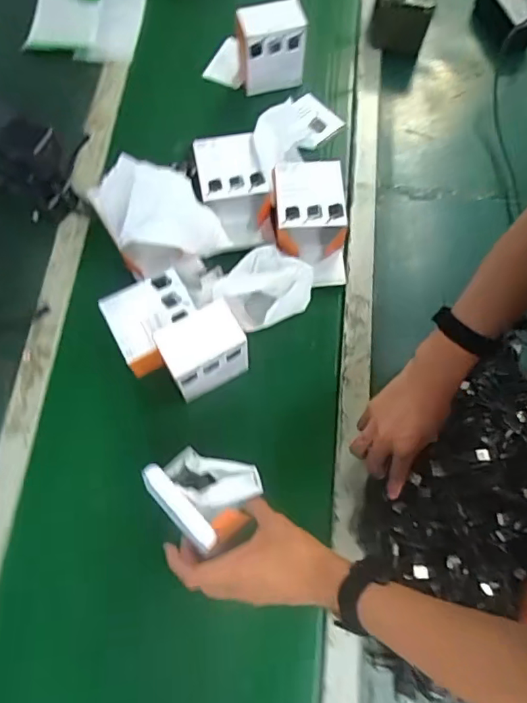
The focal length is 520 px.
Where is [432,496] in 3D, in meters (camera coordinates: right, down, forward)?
(0.200, 0.172, 0.621)

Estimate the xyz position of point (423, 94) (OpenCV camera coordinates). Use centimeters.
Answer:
(26.6, -42.7, 87.2)

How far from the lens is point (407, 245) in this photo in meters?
0.789

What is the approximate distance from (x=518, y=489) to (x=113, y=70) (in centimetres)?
89.1

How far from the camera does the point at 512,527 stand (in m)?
0.580

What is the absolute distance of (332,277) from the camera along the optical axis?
755 mm

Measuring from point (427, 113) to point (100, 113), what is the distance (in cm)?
54.2

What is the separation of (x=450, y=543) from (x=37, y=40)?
1.060m

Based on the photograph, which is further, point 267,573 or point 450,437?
point 450,437

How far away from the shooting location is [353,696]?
591 millimetres

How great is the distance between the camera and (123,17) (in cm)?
95.0

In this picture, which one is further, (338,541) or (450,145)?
(450,145)

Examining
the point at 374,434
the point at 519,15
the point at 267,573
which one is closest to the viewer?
the point at 267,573

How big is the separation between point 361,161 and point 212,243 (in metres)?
0.278

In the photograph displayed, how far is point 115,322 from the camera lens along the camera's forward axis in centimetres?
68.6

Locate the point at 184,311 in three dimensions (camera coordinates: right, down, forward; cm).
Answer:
(-10.4, -5.2, 68.4)

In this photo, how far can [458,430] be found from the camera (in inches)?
25.14

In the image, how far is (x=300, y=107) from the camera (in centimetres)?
85.5

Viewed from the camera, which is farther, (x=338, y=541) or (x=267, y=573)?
(x=338, y=541)

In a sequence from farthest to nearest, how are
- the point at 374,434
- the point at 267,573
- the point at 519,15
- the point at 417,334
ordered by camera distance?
1. the point at 519,15
2. the point at 417,334
3. the point at 374,434
4. the point at 267,573

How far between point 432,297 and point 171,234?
39.4cm

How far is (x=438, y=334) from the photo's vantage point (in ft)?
1.861

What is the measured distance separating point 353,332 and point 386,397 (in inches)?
6.30
